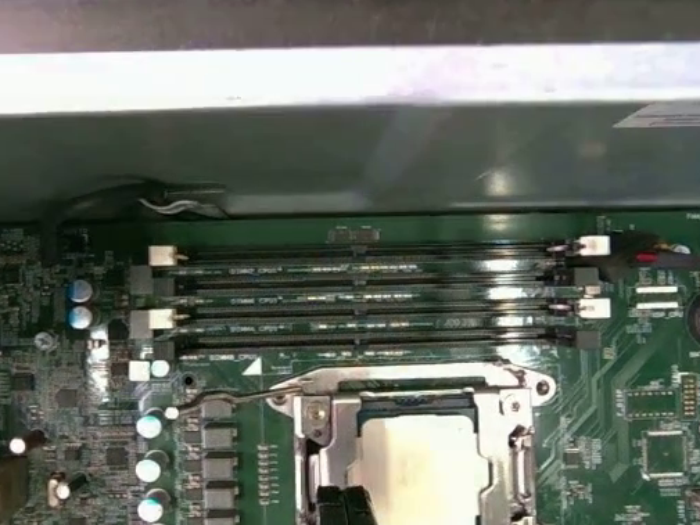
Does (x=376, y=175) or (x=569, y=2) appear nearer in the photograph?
(x=569, y=2)

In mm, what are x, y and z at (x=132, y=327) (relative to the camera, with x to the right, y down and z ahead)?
(-75, 22, 184)

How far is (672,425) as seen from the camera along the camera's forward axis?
203 mm

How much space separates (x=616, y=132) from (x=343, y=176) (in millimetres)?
64

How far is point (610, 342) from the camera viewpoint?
0.20 meters

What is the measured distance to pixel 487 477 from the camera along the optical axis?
0.621 feet

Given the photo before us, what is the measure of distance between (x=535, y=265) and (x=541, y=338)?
0.03 meters

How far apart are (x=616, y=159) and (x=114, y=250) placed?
15.7 centimetres

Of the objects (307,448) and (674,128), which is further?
(307,448)

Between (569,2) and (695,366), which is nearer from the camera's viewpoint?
(569,2)

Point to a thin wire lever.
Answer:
[223,396]

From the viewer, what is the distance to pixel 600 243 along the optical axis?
0.607ft

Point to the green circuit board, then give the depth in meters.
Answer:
(43, 399), 0.185 meters

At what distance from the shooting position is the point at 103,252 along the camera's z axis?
189mm

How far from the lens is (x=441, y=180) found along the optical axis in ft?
0.49

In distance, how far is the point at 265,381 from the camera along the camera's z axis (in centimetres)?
19.1

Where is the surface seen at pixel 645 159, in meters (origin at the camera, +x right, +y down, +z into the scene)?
(0.068, -0.023, 0.129)

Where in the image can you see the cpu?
(419, 473)

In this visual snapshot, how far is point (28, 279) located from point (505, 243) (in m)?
0.17

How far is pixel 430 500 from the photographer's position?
18.6 cm
